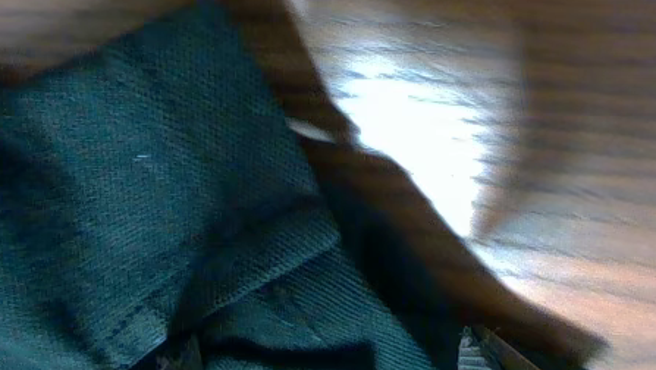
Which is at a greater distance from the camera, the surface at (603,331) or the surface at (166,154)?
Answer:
the surface at (603,331)
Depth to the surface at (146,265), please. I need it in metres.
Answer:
approx. 0.09 meters
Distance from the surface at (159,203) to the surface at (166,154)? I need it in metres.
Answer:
approx. 0.01 meters
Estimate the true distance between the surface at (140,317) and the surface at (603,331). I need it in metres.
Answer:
approx. 0.10 meters
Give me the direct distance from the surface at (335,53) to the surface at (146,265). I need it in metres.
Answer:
approx. 0.05 meters
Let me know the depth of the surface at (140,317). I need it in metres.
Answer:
approx. 0.09 meters
